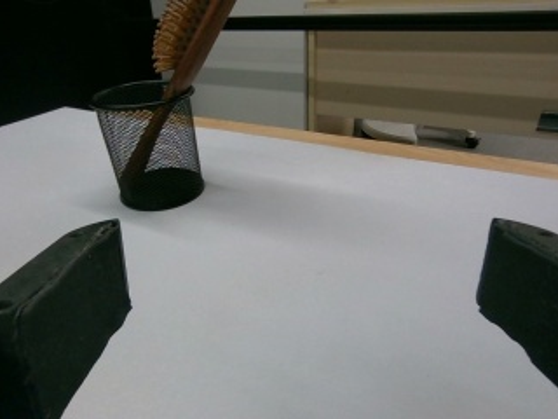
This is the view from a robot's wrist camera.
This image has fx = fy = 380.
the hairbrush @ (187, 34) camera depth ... 12 in
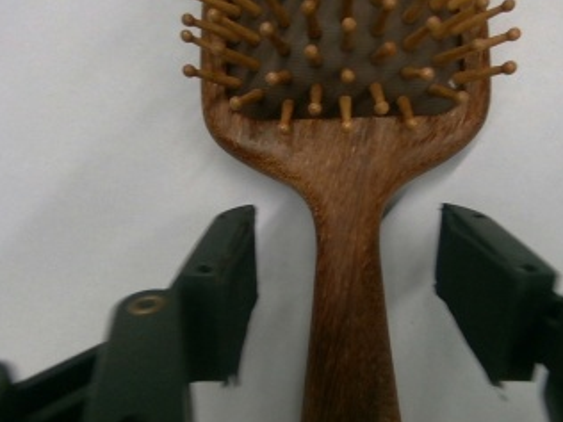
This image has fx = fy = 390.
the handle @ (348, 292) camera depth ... 3 in
